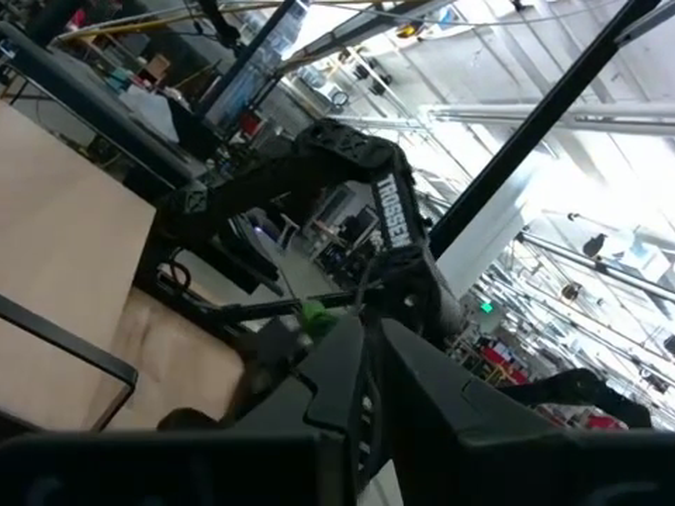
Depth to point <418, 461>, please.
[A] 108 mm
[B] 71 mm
B
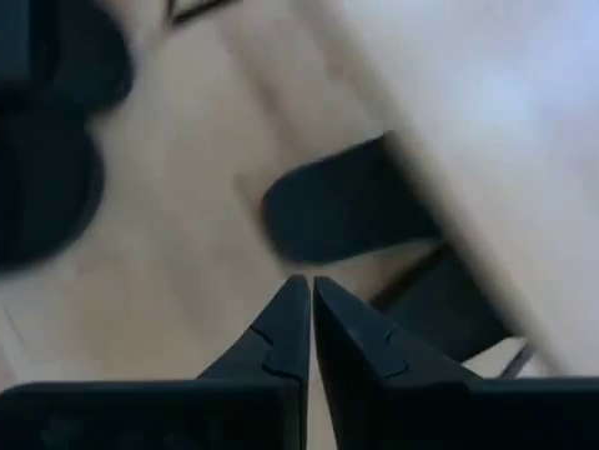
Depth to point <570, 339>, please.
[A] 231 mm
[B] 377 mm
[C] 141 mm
A
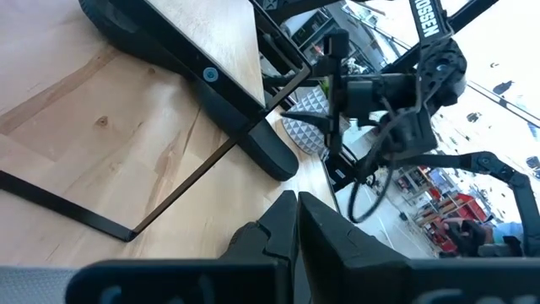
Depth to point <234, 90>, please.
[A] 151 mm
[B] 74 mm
A
